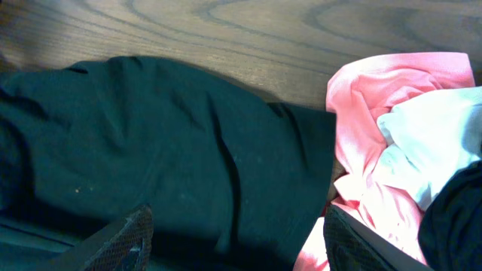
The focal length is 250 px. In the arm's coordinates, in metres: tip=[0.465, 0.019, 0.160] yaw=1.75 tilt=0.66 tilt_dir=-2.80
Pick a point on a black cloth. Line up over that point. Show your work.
Black cloth: at (131, 132)
Spot straight below the gripper: (259, 201)
Gap right in the image: about -0.148 m
Gap up in the image: about 0.077 m
Image right, in the arm's axes = (cos(yaw), sin(yaw)) = (cos(1.75), sin(1.75)) = (-0.178, 0.984)
Image up, in the arm's axes = (-sin(yaw), cos(yaw)) = (-0.984, -0.178)
Move = gap right * image right + gap up * image up = -0.148 * (-0.178, 0.984) + 0.077 * (-0.984, -0.178) = (-0.049, -0.159) m
Target = tip + move = (0.465, 0.019) + (-0.049, -0.159) = (0.416, -0.140) m
Length of the move = sqrt((-0.049)^2 + (-0.159)^2) = 0.166 m
Lined up already (within 0.02 m)? 0.166 >= 0.02, so no
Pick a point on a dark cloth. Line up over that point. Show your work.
Dark cloth: at (450, 226)
Spot straight below the gripper: (259, 201)
Gap right in the image: about 0.149 m
Gap up in the image: about -0.015 m
Image right, in the arm's axes = (cos(yaw), sin(yaw)) = (cos(1.75), sin(1.75)) = (-0.178, 0.984)
Image up, in the arm's axes = (-sin(yaw), cos(yaw)) = (-0.984, -0.178)
Move = gap right * image right + gap up * image up = 0.149 * (-0.178, 0.984) + (-0.015) * (-0.984, -0.178) = (-0.012, 0.149) m
Target = tip + move = (0.465, 0.019) + (-0.012, 0.149) = (0.453, 0.168) m
Length of the move = sqrt((-0.012)^2 + 0.149^2) = 0.149 m
Lined up already (within 0.02 m)? 0.149 >= 0.02, so no
